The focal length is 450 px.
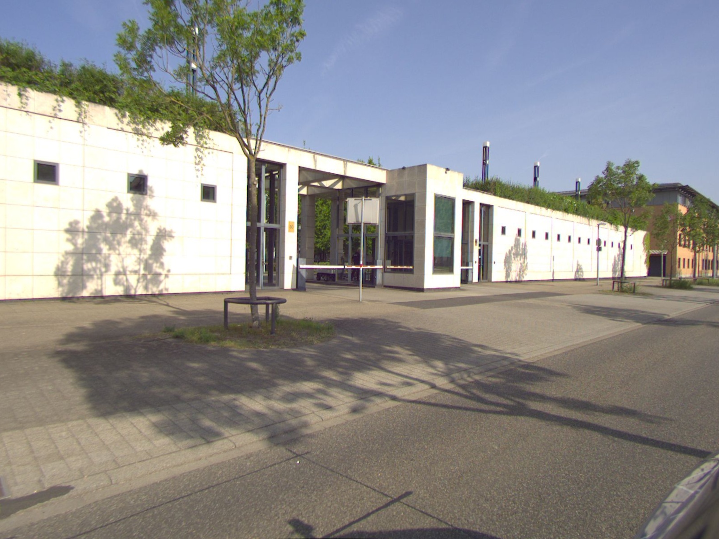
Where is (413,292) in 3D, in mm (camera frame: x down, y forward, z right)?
(918, 19150, 2250)

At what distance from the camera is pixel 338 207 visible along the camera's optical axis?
23271mm

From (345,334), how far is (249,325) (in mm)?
1870

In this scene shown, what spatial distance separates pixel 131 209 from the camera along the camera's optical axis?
1323cm

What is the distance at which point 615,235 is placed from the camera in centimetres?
4781

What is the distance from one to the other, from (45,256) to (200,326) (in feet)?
21.0

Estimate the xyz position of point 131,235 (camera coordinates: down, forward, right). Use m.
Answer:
(-1.01, 13.26, -7.00)

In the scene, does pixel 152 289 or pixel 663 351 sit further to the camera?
pixel 152 289

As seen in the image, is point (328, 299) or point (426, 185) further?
point (426, 185)

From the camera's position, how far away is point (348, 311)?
475 inches

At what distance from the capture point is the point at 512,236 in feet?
103

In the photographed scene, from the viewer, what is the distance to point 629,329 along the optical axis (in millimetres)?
11824

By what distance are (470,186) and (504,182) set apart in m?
4.82

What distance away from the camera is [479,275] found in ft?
104

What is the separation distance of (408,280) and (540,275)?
17969 millimetres

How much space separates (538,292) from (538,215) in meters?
13.6

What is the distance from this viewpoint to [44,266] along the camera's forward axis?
11.7 meters

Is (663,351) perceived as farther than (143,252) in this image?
No

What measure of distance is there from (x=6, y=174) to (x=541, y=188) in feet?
111

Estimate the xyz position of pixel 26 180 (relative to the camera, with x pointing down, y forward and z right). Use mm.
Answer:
(-2280, 11266, -8832)

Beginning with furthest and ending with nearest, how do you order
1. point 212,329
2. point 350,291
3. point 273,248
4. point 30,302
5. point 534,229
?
point 534,229, point 273,248, point 350,291, point 30,302, point 212,329

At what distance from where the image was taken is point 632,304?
18182 millimetres

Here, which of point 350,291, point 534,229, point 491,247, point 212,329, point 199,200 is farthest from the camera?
point 534,229
